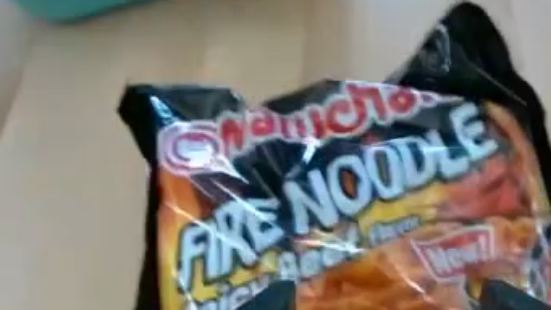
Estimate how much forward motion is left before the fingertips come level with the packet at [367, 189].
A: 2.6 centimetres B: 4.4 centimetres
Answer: B
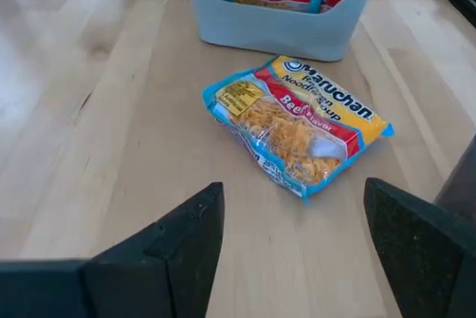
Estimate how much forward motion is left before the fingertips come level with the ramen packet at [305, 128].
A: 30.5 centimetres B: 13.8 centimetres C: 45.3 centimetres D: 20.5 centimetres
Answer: B
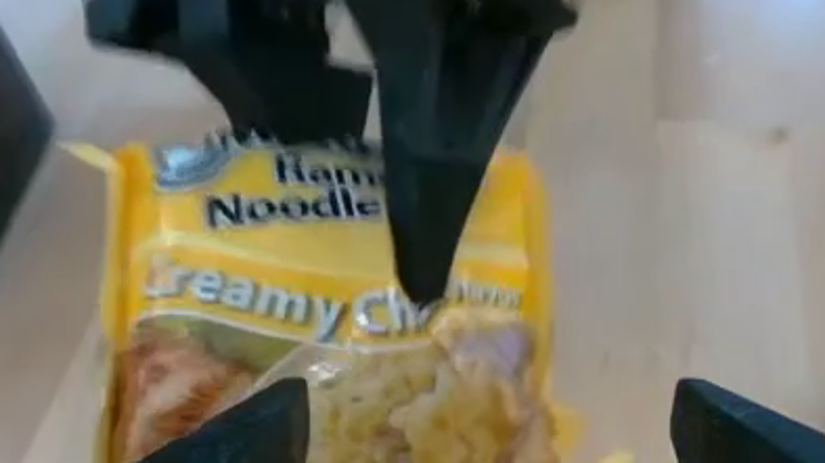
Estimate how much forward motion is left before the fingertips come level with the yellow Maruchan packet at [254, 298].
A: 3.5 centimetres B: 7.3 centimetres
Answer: A
